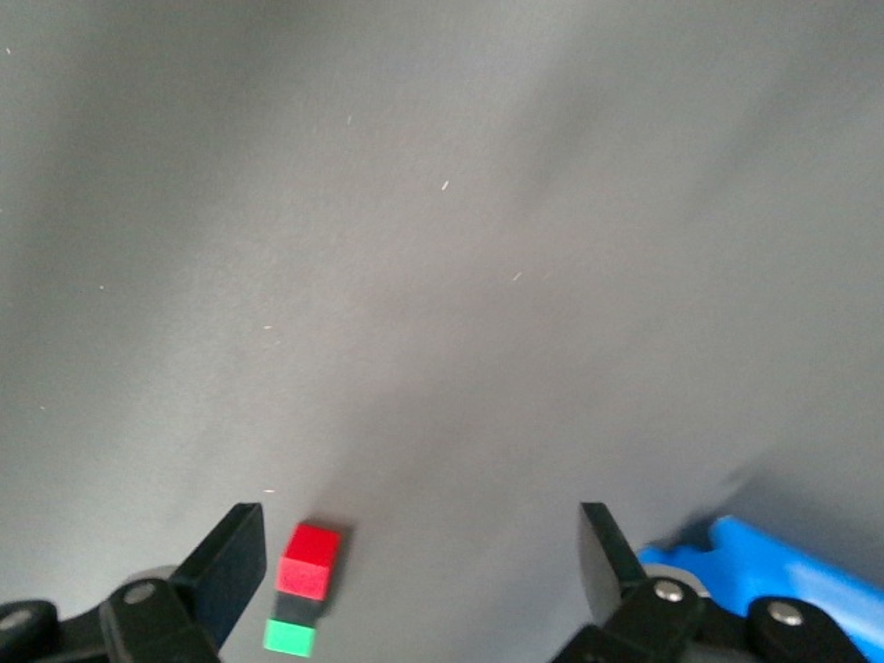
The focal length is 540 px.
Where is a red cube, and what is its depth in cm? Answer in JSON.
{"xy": [311, 551], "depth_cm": 37.9}
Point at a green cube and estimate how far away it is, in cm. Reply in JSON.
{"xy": [290, 638], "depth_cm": 40.6}
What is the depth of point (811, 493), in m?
0.38
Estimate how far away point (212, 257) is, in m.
0.32
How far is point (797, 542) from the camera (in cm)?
39.2
